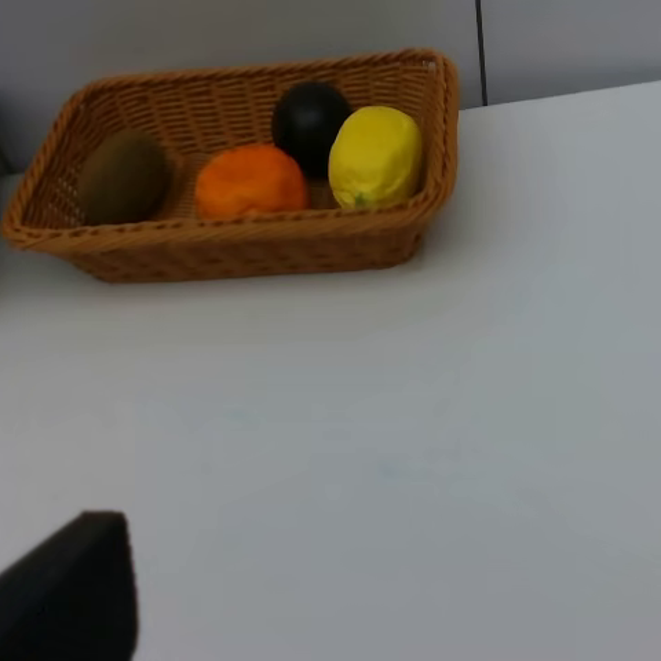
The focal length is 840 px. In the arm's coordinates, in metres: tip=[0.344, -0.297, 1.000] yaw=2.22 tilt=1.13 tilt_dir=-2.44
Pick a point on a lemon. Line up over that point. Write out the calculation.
Lemon: at (376, 152)
Spot straight below the gripper: below the picture
Error right in the picture ≈ -0.031 m
Error up in the picture ≈ 0.388 m
Picture right, in the arm's axes = (cos(yaw), sin(yaw)) = (cos(2.22), sin(2.22)) = (-0.605, 0.797)
Picture up, in the arm's axes = (-sin(yaw), cos(yaw)) = (-0.797, -0.605)
Move = error right * picture right + error up * picture up = -0.031 * (-0.605, 0.797) + 0.388 * (-0.797, -0.605) = (-0.290, -0.259) m
Goal = tip + move = (0.344, -0.297) + (-0.290, -0.259) = (0.054, -0.556) m
Distance to move = sqrt((-0.290)^2 + (-0.259)^2) = 0.389 m
Already lined up (within 0.02 m)? 0.389 >= 0.02, so no
